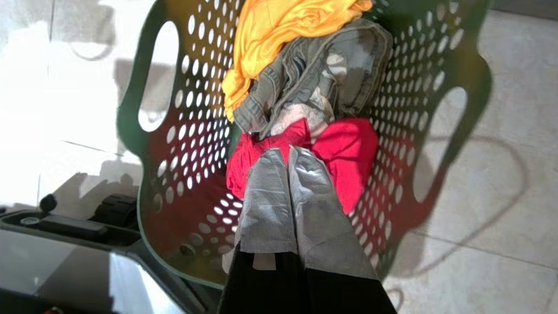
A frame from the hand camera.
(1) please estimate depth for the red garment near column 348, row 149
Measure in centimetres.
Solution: 51.4 cm.
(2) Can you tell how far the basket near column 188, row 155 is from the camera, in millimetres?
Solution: 456 mm.
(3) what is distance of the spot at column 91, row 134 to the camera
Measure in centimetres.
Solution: 67.9 cm.
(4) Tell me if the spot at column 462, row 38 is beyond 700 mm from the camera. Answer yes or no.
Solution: No.
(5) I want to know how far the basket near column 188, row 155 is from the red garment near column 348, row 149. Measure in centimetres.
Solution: 22.4 cm.
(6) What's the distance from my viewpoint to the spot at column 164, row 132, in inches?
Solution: 14.4 in.
